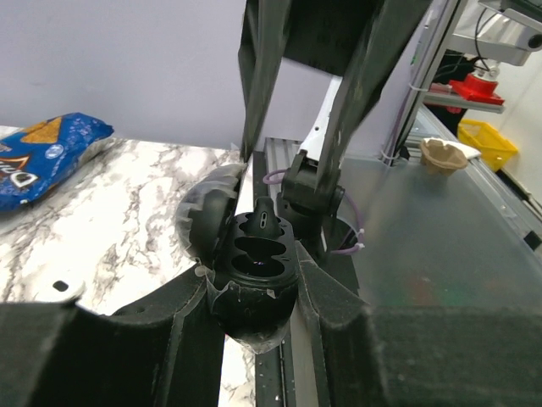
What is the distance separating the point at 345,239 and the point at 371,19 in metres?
0.474

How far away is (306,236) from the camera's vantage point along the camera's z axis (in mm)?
532

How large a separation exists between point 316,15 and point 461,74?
138.1 centimetres

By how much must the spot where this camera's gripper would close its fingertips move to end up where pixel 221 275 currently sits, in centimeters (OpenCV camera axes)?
(-0.7, -0.1, -6.3)

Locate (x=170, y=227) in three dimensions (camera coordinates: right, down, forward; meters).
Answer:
(-0.165, 0.032, 0.534)

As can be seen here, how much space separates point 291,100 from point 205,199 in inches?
27.09

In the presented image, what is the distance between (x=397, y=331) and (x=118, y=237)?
0.530 metres

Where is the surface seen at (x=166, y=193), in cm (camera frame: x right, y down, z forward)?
(-19.2, -2.5, 59.6)

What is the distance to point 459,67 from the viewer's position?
1257 millimetres

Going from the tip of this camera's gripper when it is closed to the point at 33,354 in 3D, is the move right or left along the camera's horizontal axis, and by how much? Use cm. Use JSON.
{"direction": "left", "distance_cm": 1.7}

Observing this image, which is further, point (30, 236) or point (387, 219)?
point (387, 219)

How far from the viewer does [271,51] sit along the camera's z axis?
0.123m

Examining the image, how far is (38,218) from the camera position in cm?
50.3

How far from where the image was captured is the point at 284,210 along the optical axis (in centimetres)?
55.2

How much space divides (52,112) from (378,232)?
72.3 centimetres

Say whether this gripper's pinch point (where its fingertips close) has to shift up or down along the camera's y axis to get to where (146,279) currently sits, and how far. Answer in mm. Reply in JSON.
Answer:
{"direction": "down", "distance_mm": 80}

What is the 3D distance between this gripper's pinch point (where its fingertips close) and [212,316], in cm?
5.6

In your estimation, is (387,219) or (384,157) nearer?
(387,219)

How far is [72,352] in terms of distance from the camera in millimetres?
35

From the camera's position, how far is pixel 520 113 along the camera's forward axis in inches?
78.70

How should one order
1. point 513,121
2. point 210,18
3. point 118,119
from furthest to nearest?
point 513,121 > point 118,119 > point 210,18

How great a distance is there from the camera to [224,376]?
374 millimetres

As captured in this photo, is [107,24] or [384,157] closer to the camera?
[107,24]

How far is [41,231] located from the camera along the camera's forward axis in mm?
486

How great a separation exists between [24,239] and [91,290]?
142mm

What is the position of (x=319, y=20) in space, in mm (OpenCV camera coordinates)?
(23, -92, 162)

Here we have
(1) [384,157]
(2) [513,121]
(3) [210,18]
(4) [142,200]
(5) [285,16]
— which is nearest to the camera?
(5) [285,16]
